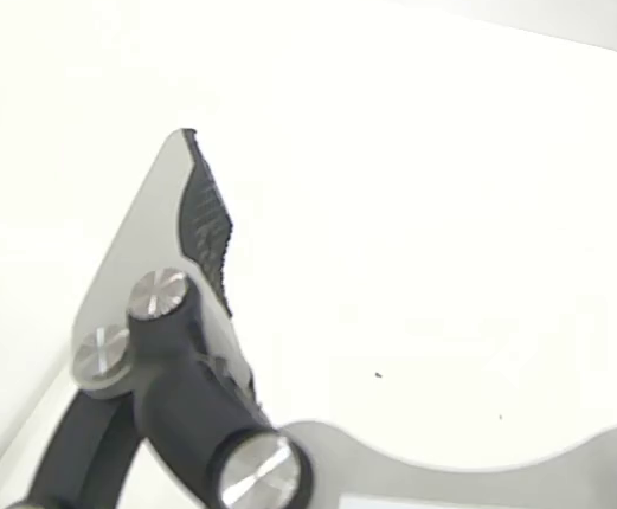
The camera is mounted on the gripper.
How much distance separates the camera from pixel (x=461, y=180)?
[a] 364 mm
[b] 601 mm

a

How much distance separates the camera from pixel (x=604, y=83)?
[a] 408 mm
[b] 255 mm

a

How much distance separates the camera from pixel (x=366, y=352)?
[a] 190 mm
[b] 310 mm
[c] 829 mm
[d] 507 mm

b

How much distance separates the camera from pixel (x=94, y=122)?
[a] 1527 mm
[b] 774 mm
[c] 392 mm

c

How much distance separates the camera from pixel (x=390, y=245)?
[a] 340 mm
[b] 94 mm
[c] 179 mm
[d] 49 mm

a

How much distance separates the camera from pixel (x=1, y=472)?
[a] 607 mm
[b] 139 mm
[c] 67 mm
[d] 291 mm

d

